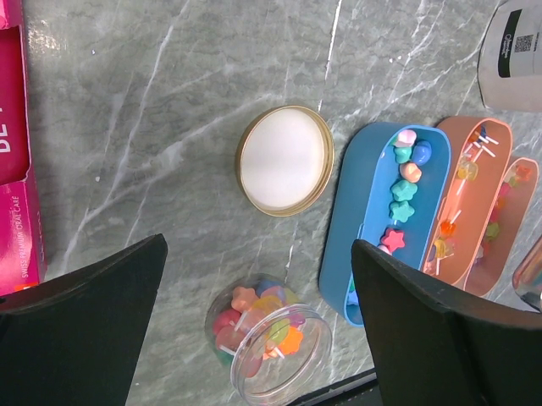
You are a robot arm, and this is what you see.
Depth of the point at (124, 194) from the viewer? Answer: 20.6 cm
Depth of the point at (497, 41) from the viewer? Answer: 33.3 cm
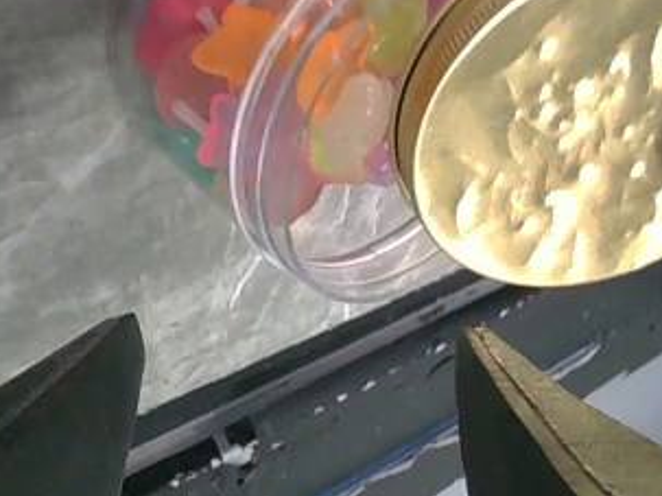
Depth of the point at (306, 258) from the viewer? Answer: 17.2 cm
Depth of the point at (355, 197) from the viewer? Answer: 18.7 cm
